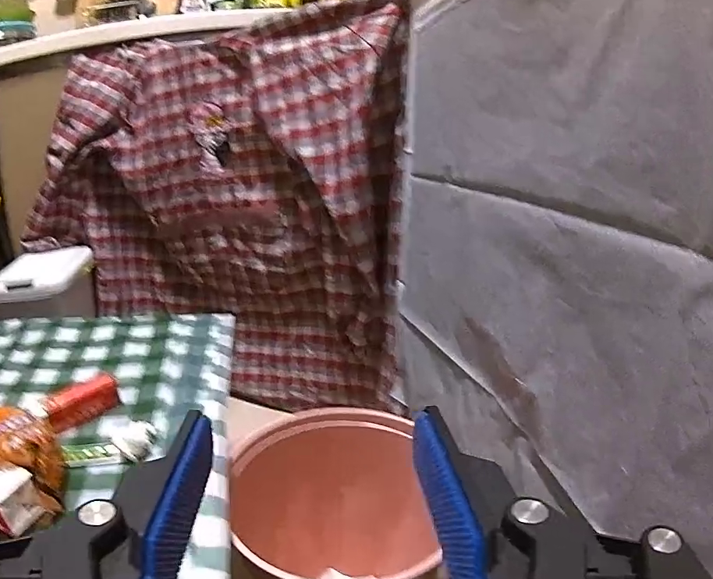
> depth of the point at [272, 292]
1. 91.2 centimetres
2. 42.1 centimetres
1
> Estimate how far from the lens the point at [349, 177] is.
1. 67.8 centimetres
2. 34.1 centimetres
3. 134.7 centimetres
1
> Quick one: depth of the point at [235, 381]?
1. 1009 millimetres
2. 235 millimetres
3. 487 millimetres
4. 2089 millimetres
1
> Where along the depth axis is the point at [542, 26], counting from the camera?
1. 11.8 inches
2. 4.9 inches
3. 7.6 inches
1
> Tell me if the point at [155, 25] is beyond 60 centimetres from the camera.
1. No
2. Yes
2
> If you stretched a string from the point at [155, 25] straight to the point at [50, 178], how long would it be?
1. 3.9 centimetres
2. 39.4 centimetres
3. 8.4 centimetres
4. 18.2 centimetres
2
